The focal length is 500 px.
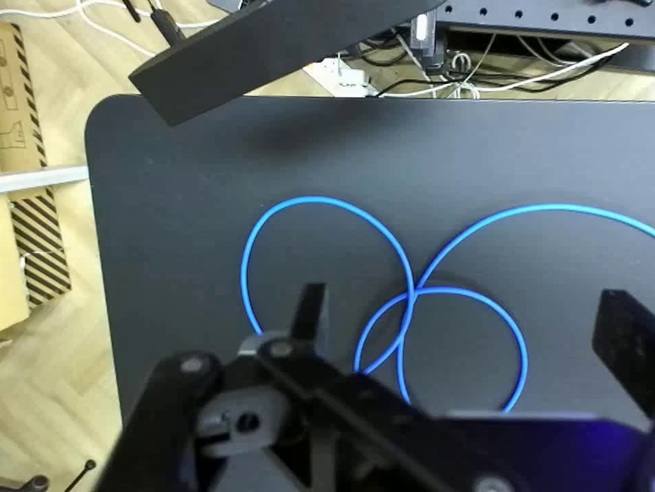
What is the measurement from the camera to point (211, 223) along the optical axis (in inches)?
22.75

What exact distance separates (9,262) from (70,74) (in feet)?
1.786

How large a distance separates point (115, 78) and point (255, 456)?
1.183 metres

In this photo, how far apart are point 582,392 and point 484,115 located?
30.8 cm

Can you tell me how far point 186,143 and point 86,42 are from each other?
1.096 m

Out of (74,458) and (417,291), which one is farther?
(74,458)

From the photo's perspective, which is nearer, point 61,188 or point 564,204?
point 564,204

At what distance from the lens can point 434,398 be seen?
55.6 centimetres

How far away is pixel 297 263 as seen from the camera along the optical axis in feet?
1.844

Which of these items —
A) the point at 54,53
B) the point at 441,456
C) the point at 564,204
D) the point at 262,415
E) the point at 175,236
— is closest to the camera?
the point at 441,456

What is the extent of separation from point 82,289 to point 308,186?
1.324 m

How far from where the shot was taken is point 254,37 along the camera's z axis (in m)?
0.328

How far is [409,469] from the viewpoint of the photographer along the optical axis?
7.3 cm

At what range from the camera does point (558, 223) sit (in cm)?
47.6

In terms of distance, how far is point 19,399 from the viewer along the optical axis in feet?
5.934

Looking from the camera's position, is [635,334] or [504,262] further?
[504,262]

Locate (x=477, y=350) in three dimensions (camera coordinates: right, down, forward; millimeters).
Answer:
(162, 113, 529)

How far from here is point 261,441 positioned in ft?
0.385

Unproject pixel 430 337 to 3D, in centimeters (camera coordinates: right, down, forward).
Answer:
(11.3, 10.0, 54.0)

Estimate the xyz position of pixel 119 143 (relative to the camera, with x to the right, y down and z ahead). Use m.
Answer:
(-0.231, -0.115, 0.584)

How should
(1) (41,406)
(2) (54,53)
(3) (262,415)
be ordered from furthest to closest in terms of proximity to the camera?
(1) (41,406), (2) (54,53), (3) (262,415)

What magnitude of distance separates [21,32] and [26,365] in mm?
1040

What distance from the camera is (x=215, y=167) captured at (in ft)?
1.837
